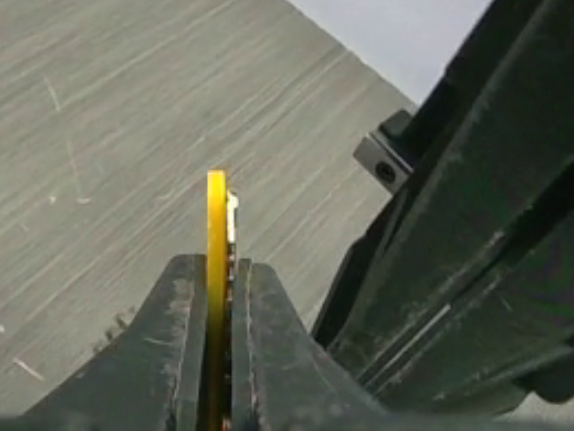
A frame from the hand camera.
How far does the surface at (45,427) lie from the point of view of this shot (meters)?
Close to 0.036 meters.
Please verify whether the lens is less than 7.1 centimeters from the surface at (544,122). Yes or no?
no
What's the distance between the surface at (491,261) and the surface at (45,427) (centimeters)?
13.3 centimeters
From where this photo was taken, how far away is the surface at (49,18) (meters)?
I'd say 0.562 meters.
